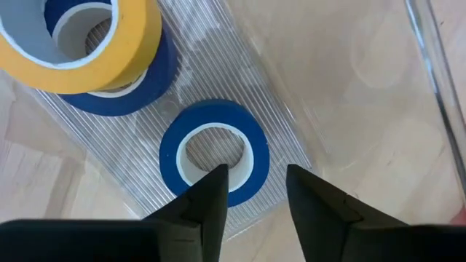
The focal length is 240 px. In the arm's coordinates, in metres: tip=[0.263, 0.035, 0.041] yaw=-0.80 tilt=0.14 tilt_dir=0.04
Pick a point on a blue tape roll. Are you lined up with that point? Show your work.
Blue tape roll: pixel (213, 151)
Where the gripper would land: (247, 153)
Offset right in the image ~ -0.020 m
Offset up in the image ~ -0.006 m
Image right, in the arm's axes = (cos(yaw), sin(yaw)) = (cos(-0.80), sin(-0.80)) = (0.697, -0.717)
Image up, in the arm's axes = (-sin(yaw), cos(yaw)) = (0.717, 0.697)
Move = offset right * image right + offset up * image up = -0.020 * (0.697, -0.717) + (-0.006) * (0.717, 0.697) = (-0.018, 0.010) m
Target = tip + move = (0.263, 0.035) + (-0.018, 0.010) = (0.245, 0.045) m
Length of the move = sqrt((-0.018)**2 + 0.010**2) = 0.021 m
Lined up (within 0.02 m)? 0.021 >= 0.02, so no
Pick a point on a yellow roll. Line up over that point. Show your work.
Yellow roll: pixel (80, 36)
Where the gripper would land: (247, 153)
Offset right in the image ~ -0.089 m
Offset up in the image ~ 0.065 m
Image right, in the arm's axes = (cos(yaw), sin(yaw)) = (cos(-0.80), sin(-0.80)) = (0.697, -0.717)
Image up, in the arm's axes = (-sin(yaw), cos(yaw)) = (0.717, 0.697)
Move = offset right * image right + offset up * image up = -0.089 * (0.697, -0.717) + 0.065 * (0.717, 0.697) = (-0.015, 0.109) m
Target = tip + move = (0.263, 0.035) + (-0.015, 0.109) = (0.248, 0.144) m
Length of the move = sqrt((-0.015)**2 + 0.109**2) = 0.110 m
Lined up to begin with (within 0.02 m)? 0.110 >= 0.02, so no
